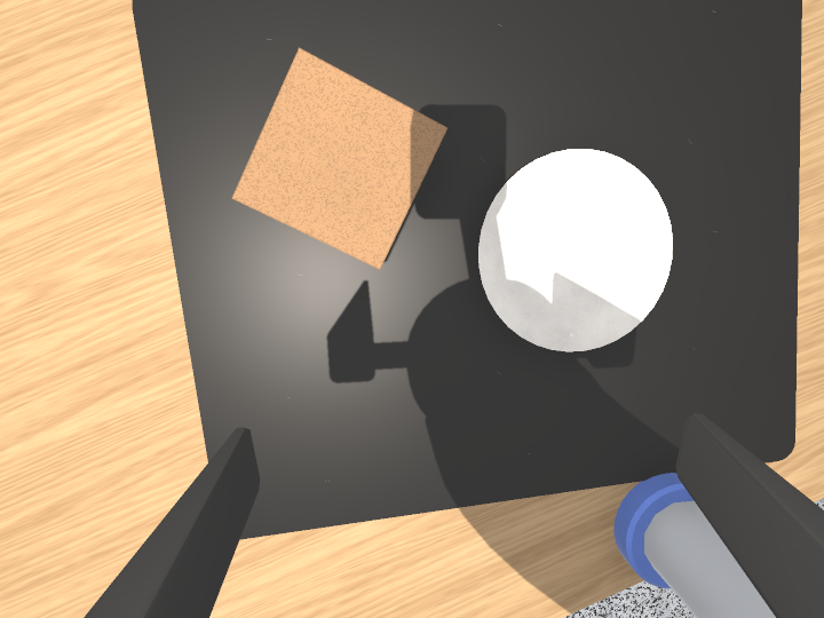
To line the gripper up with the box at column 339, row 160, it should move 55 mm to the left and 41 mm up.
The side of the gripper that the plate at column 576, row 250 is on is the right.
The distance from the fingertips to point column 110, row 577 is 385 mm.
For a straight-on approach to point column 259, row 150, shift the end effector 100 mm to the left and 47 mm up.
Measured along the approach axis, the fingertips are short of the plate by 256 mm.
